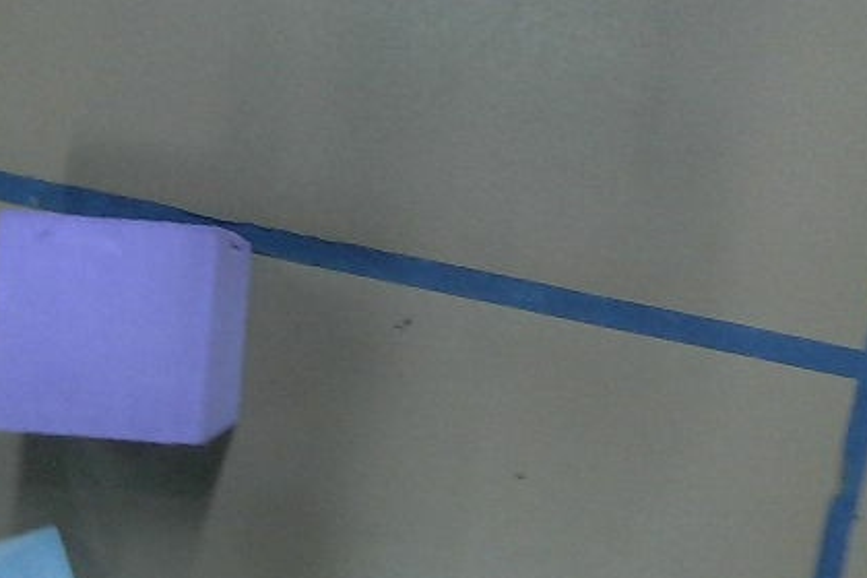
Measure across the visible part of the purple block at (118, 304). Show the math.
Real span ≈ 5.8 cm
Endpoints: (108, 436), (125, 220)
Span in pixels = √((125 − 108)² + (436 − 220)²) = 217 px
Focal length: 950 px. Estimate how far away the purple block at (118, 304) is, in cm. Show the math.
Distance from the camera = focal length × real span ÷ span in pixels = 950 × 5.8 ÷ 217 = 25.4 cm
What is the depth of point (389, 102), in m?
0.317
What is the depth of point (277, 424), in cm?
31.5
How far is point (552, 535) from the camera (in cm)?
31.7
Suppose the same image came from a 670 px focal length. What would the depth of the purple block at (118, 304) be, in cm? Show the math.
Distance from the camera = focal length × real span ÷ span in pixels = 670 × 5.8 ÷ 217 = 17.9 cm
